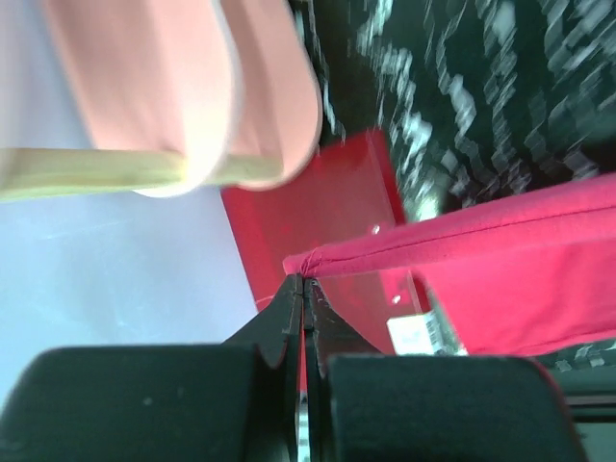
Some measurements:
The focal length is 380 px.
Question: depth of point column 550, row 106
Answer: ~14.3 in

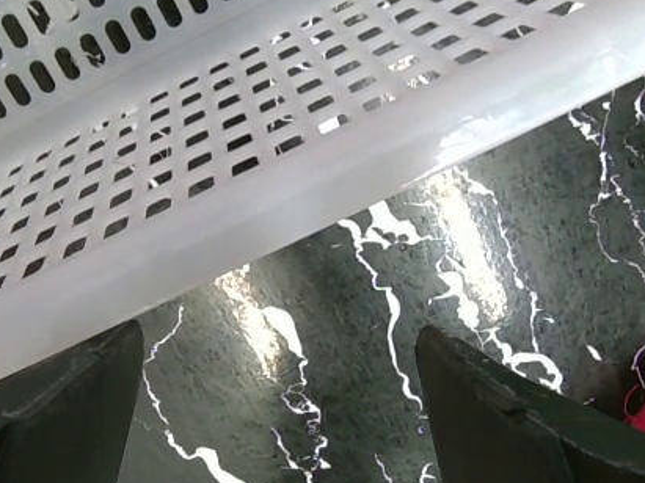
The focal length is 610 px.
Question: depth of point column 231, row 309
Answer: ~9.4 in

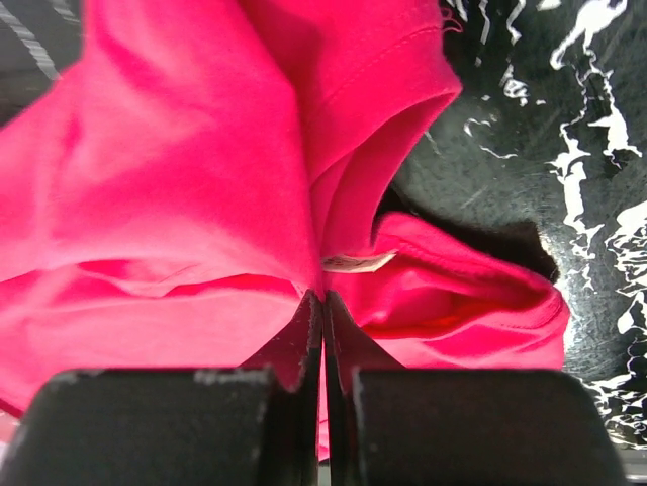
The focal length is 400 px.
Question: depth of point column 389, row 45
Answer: ~4.9 in

